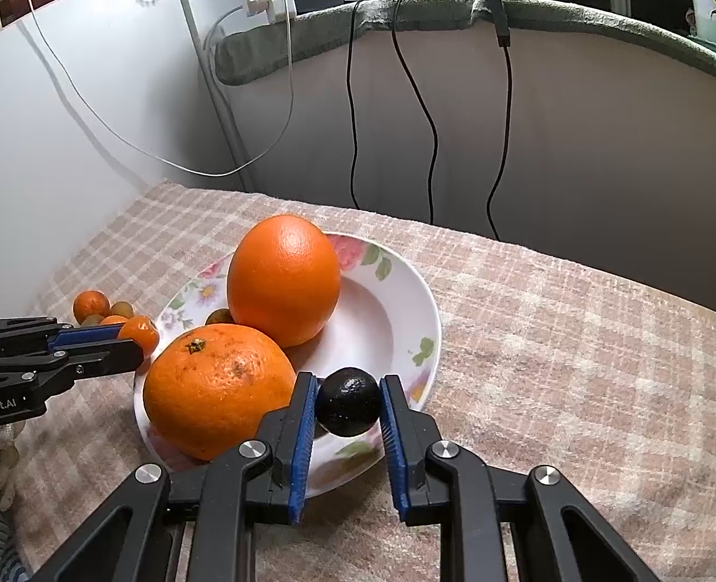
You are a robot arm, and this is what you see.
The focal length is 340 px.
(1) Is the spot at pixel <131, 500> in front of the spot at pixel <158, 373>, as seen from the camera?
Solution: yes
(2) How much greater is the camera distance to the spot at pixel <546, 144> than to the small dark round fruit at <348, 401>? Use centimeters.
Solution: ~17.5 cm
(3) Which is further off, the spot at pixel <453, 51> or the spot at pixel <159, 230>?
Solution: the spot at pixel <159, 230>
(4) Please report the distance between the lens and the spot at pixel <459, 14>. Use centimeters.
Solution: ~23.8 cm
